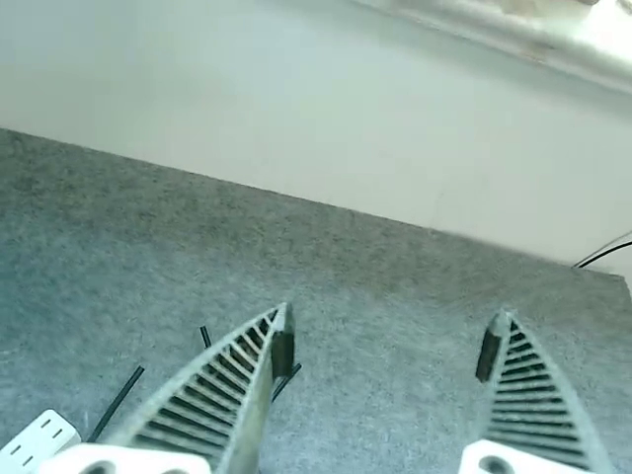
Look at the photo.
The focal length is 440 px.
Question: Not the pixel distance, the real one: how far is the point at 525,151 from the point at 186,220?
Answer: Around 0.331 metres

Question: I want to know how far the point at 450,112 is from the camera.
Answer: Around 0.389 metres

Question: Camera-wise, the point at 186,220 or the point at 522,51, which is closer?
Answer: The point at 522,51

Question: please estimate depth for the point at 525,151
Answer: Around 0.415 metres

